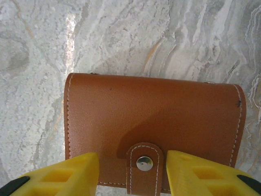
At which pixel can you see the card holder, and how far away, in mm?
[150,114], 86 mm

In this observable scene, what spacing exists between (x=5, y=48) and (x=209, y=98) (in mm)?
149

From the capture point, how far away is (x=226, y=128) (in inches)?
3.28

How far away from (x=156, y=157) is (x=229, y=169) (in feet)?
0.113

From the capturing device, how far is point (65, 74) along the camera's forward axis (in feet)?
0.393

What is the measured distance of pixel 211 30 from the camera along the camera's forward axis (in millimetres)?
109

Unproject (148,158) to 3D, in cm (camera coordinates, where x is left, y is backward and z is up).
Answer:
(-1.0, -8.7, -3.3)

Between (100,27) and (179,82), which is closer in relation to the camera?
(179,82)

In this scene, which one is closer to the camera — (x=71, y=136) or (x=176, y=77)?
(x=71, y=136)

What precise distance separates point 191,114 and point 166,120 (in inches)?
0.52

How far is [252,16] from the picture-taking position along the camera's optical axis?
0.106 metres

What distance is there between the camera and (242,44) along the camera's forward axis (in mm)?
107

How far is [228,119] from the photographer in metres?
0.083

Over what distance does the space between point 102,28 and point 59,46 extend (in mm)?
36

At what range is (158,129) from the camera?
0.087m

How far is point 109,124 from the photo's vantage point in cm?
8.9

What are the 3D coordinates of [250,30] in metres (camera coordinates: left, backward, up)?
(-0.081, -0.106, 0.046)
